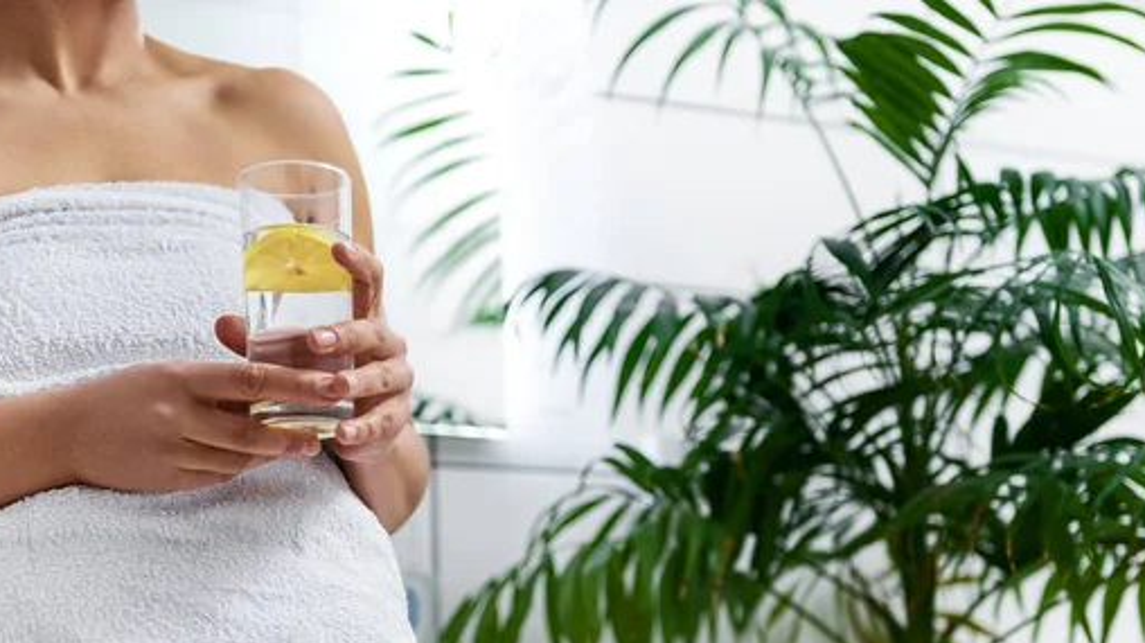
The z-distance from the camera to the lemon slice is 3.9 feet.
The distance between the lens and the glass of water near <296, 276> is 3.9 feet.
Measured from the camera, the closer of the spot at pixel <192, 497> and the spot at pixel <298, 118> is the spot at pixel <192, 497>.
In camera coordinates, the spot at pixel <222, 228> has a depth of 4.6 feet.
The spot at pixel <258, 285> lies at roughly 3.9 feet from the camera.
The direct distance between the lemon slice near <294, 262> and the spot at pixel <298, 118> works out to 1.2 feet.
